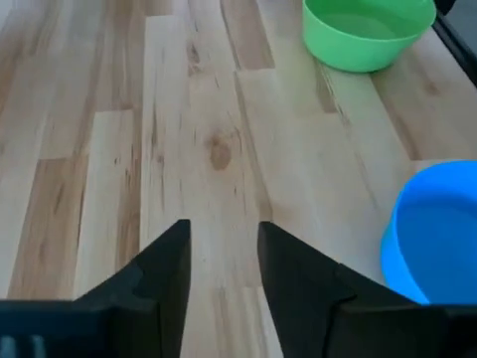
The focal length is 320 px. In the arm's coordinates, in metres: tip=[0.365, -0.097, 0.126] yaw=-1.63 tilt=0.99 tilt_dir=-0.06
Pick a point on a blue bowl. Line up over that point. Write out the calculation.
Blue bowl: at (456, 234)
Spot straight below the gripper: (219, 324)
Gap right in the picture ≈ 0.169 m
Gap up in the picture ≈ 0.055 m
Picture right, in the arm's axes = (cos(yaw), sin(yaw)) = (cos(-1.63), sin(-1.63)) = (-0.059, -0.998)
Picture up, in the arm's axes = (-sin(yaw), cos(yaw)) = (0.998, -0.059)
Move = gap right × picture right + gap up × picture up = 0.169 × (-0.059, -0.998) + 0.055 × (0.998, -0.059) = (0.045, -0.172) m
Goal = tip + move = (0.365, -0.097) + (0.045, -0.172) = (0.410, -0.269) m
Length of the move = √(0.045² + (-0.172)²) = 0.178 m
Lined up to begin with (within 0.02 m)? 0.178 ≥ 0.02, so no
